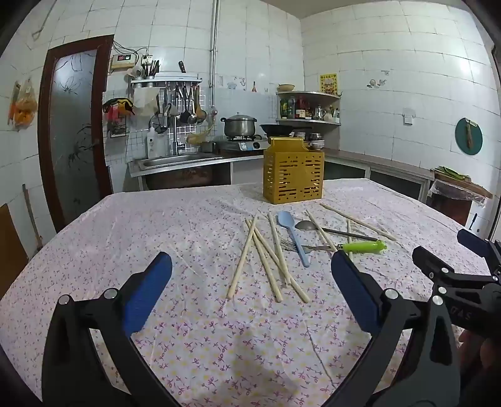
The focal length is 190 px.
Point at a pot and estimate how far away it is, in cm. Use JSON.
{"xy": [239, 125], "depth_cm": 139.4}
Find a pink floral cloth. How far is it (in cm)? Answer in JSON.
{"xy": [249, 349], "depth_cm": 13.9}
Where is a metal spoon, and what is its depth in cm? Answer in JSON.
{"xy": [305, 225], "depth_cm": 36.9}
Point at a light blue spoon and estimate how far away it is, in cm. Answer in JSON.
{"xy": [286, 219], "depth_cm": 39.1}
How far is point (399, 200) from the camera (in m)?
0.49
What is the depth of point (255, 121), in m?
1.49
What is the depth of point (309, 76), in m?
2.10
